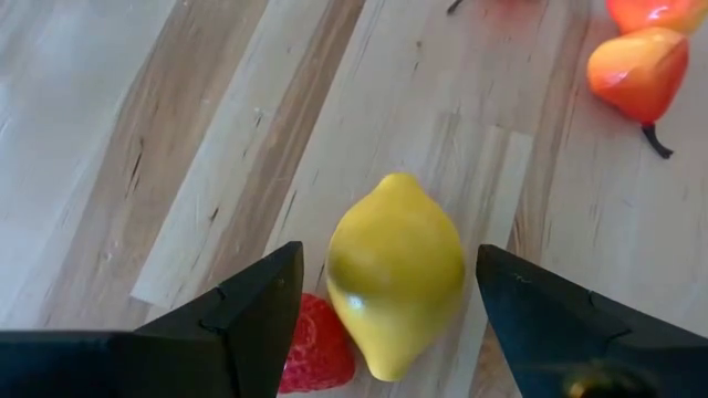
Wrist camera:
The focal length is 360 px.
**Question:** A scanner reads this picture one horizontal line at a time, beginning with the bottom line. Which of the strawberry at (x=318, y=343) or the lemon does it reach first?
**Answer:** the strawberry

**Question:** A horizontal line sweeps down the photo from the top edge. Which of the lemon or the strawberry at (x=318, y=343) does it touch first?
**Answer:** the lemon

